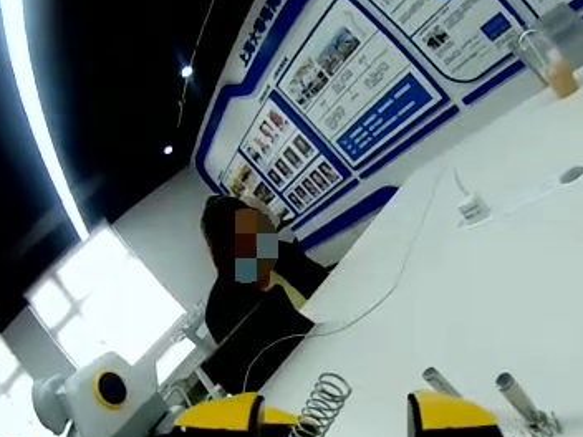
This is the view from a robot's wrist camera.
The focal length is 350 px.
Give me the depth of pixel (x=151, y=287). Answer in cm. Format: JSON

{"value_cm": 446.2}

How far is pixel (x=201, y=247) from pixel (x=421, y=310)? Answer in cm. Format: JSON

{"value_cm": 473.0}

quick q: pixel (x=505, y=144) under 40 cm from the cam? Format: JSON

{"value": false}

